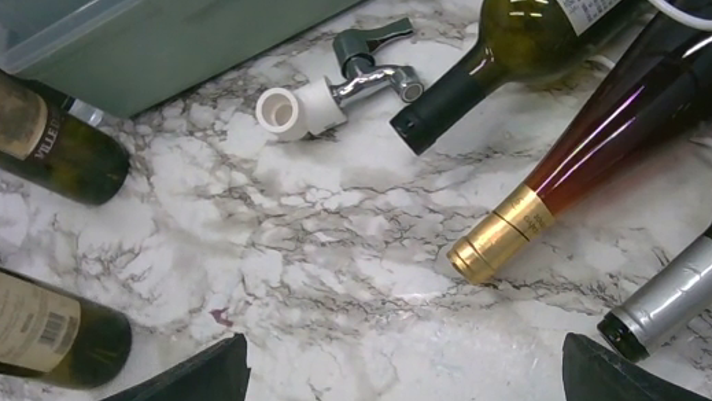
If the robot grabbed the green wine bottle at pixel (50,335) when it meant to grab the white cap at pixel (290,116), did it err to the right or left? Left.
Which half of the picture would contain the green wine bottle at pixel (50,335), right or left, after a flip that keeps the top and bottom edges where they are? Right.
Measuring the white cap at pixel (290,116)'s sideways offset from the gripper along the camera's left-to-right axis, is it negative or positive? Negative.
